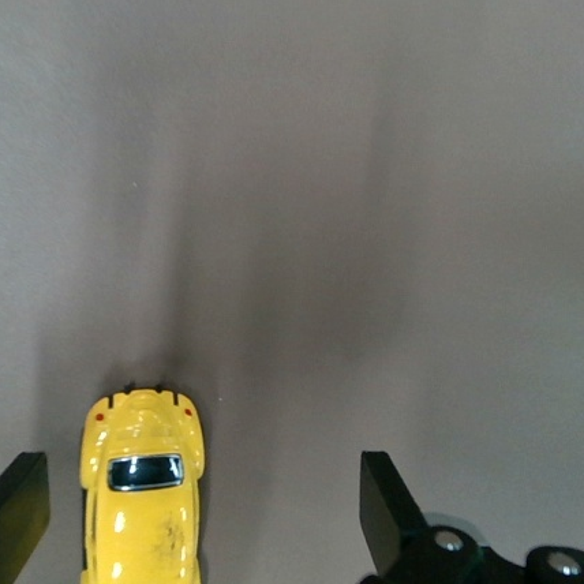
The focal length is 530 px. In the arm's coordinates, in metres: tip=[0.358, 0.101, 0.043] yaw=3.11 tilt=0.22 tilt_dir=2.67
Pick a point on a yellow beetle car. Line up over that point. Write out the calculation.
Yellow beetle car: pixel (142, 450)
Where the gripper would land: (190, 404)
Gap right in the picture: about -0.020 m
Gap up in the picture: about -0.008 m
Picture right, in the arm's axes = (cos(yaw), sin(yaw)) = (cos(3.11), sin(3.11)) = (-1.000, 0.032)
Picture up, in the arm's axes = (-sin(yaw), cos(yaw)) = (-0.032, -1.000)
Move = gap right * picture right + gap up * picture up = -0.020 * (-1.000, 0.032) + (-0.008) * (-0.032, -1.000) = (0.020, 0.007) m
Goal = tip + move = (0.358, 0.101) + (0.020, 0.007) = (0.378, 0.108) m
Distance to move = sqrt(0.020^2 + 0.007^2) = 0.021 m
Lined up to begin with (within 0.02 m)? 0.021 >= 0.02, so no
